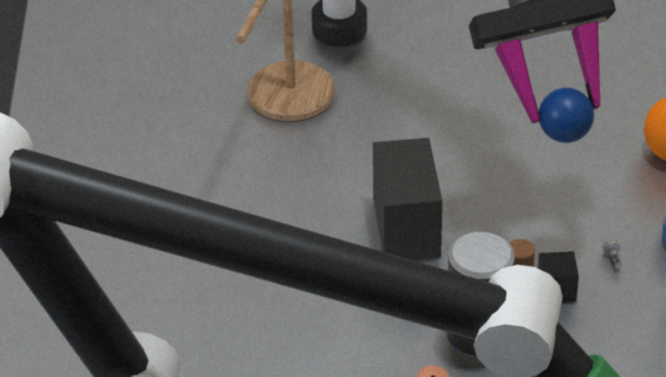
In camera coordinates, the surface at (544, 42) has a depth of 2.31 m.
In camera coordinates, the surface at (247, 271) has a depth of 1.57 m.
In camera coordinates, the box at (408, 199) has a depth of 1.98 m.
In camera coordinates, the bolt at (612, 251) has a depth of 2.02 m.
